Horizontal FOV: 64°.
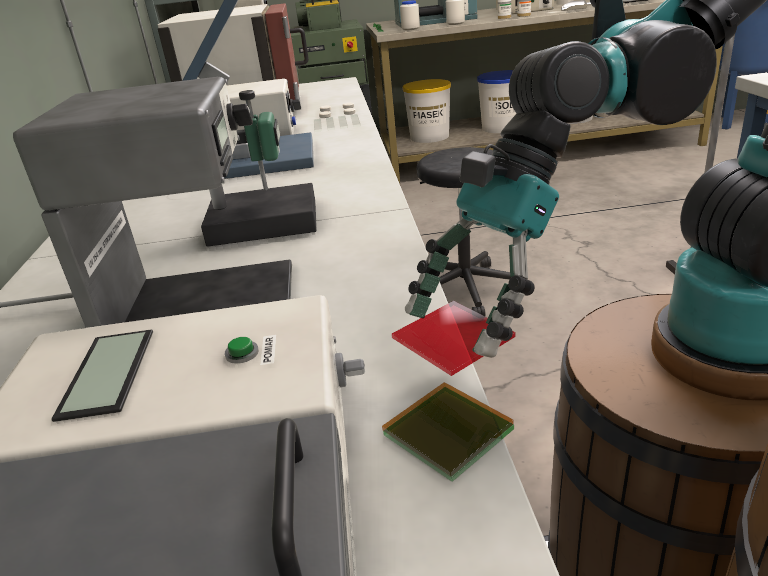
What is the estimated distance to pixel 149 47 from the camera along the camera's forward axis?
216.6cm

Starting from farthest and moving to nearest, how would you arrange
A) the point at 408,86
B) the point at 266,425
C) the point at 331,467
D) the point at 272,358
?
the point at 408,86, the point at 272,358, the point at 266,425, the point at 331,467

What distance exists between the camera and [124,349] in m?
0.575

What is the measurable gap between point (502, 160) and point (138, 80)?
1.750 metres

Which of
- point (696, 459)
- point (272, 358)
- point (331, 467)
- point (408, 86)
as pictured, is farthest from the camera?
point (408, 86)

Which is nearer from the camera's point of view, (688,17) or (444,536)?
(444,536)

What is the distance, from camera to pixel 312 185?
1160mm

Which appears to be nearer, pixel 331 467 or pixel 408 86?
pixel 331 467

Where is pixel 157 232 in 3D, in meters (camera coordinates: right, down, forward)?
(-0.416, -0.102, 1.132)

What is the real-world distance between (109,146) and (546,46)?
12.973ft

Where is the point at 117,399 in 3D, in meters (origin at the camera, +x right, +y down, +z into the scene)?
(-0.220, 0.092, 0.510)

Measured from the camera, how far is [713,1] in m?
0.584

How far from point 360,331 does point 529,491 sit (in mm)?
1047

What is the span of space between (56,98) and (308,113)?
705mm

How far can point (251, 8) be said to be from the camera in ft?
6.125

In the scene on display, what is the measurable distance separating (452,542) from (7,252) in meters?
0.959

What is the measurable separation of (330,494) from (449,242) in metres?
0.324

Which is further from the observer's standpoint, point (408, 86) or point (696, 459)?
point (408, 86)

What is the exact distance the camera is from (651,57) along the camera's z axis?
1.854 ft

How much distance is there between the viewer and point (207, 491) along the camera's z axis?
0.418 metres

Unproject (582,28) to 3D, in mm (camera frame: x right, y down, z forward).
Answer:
(1300, -1699, 4040)

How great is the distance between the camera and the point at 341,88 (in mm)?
2131

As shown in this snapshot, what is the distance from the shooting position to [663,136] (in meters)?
4.059
